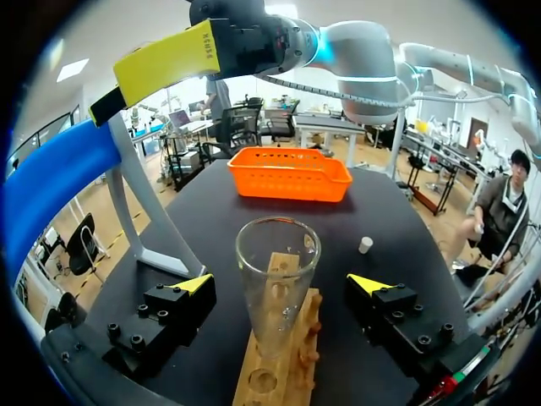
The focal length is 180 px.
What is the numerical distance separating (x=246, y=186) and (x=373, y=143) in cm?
484.3

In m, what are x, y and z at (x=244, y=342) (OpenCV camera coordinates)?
(-0.043, 0.165, 0.179)

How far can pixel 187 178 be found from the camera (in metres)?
2.190

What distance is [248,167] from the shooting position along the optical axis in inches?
15.19

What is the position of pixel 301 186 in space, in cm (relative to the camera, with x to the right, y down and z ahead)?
(5.1, -5.8, 40.7)

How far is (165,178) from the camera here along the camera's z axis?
2.398 metres

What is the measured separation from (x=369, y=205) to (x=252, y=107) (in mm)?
1523

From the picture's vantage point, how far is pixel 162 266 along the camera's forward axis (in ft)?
0.825

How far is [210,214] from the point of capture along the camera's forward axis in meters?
0.390

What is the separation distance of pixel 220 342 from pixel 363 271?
24.6cm

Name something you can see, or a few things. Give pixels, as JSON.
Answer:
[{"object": "clear glass test tube", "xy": [276, 283]}, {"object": "wooden rack", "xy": [279, 372]}]

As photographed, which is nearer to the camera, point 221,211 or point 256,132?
point 221,211

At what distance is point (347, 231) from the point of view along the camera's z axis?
0.348 metres

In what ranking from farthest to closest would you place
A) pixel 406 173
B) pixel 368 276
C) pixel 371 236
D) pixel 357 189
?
pixel 406 173, pixel 357 189, pixel 371 236, pixel 368 276

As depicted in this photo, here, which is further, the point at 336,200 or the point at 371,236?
the point at 336,200

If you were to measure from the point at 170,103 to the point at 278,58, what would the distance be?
3.114 meters

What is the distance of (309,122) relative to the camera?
159.0 centimetres

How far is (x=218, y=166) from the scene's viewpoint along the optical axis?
0.623 metres
